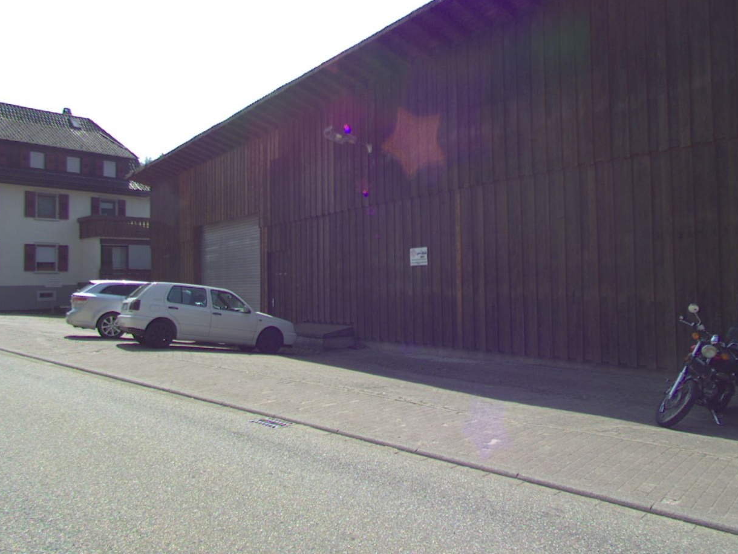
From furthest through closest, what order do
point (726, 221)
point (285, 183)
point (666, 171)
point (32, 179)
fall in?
1. point (32, 179)
2. point (285, 183)
3. point (666, 171)
4. point (726, 221)

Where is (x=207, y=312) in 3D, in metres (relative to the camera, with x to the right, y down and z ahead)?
(-3.52, 0.75, 13.26)

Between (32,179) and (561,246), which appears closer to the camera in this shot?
(561,246)

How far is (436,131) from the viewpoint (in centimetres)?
1305

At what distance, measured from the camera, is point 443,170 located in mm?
12840

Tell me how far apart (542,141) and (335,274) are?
7.28 m

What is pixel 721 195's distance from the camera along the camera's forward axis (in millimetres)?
8423

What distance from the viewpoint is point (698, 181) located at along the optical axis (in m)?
8.67

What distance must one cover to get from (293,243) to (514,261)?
8573 mm

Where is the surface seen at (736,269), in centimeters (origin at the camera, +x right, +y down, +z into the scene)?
(508, -10, 825)

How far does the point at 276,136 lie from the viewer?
19.0 m

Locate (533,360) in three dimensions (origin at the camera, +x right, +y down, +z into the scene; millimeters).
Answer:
(3058, 1504, 11195)

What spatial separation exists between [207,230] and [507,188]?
1621 centimetres

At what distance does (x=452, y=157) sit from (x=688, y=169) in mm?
4970

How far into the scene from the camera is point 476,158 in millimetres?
12060

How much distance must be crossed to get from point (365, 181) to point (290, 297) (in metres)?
4.98

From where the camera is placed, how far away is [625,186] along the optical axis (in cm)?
955

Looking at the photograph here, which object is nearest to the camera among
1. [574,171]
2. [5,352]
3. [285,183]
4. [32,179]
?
[574,171]

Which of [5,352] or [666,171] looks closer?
[666,171]

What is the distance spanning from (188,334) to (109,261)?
32585 millimetres

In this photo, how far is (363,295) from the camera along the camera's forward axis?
50.2ft

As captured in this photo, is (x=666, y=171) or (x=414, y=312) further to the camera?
(x=414, y=312)

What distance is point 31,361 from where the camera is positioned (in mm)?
11263
